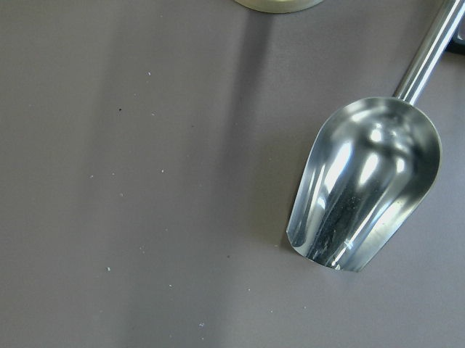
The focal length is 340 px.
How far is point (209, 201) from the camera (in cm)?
30.2
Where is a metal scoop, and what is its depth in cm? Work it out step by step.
Position in the image: (372, 167)
Edge pixels: (353, 102), (436, 173)
Apparent size = √((436 − 353)² + (173 − 102)²) = 109 px
Real size ≈ 8.5 cm
Depth = focal length × real size / apparent size = 340 × 8.5 / 109 = 26.5 cm
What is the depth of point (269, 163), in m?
0.303
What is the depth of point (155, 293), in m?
0.296
